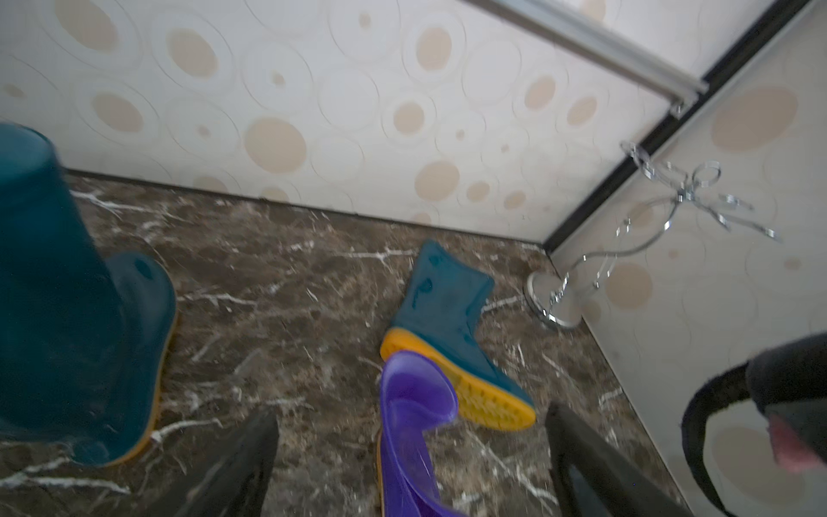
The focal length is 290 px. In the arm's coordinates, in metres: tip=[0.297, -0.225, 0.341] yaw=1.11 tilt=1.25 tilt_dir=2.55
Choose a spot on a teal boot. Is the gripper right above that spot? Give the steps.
Teal boot: pixel (87, 313)
Going straight down, the gripper lands at: (297, 511)
Error right in the picture ~ -0.213 m
Error up in the picture ~ 0.106 m
Picture right, in the arm's axes = (cos(yaw), sin(yaw)) = (cos(1.11), sin(1.11)) = (0.445, 0.896)
Picture up, in the arm's axes = (-sin(yaw), cos(yaw)) = (-0.896, 0.445)
Move = error right * picture right + error up * picture up = -0.213 * (0.445, 0.896) + 0.106 * (-0.896, 0.445) = (-0.190, -0.144) m
Target = tip + move = (0.297, -0.225) + (-0.190, -0.144) = (0.107, -0.369) m
Length of the move = sqrt((-0.190)**2 + (-0.144)**2) = 0.238 m
Lined up (within 0.02 m)? 0.238 >= 0.02, so no
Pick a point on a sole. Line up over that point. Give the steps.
Sole: pixel (492, 408)
Going straight down, the gripper lands at: (297, 511)
Error right in the picture ~ 0.231 m
Error up in the picture ~ 0.107 m
Picture right, in the arm's axes = (cos(yaw), sin(yaw)) = (cos(1.11), sin(1.11)) = (0.445, 0.896)
Picture up, in the arm's axes = (-sin(yaw), cos(yaw)) = (-0.896, 0.445)
Move = error right * picture right + error up * picture up = 0.231 * (0.445, 0.896) + 0.107 * (-0.896, 0.445) = (0.007, 0.255) m
Target = tip + move = (0.297, -0.225) + (0.007, 0.255) = (0.304, 0.030) m
Length of the move = sqrt(0.007**2 + 0.255**2) = 0.255 m
Lined up before moving (within 0.02 m)? 0.255 >= 0.02, so no
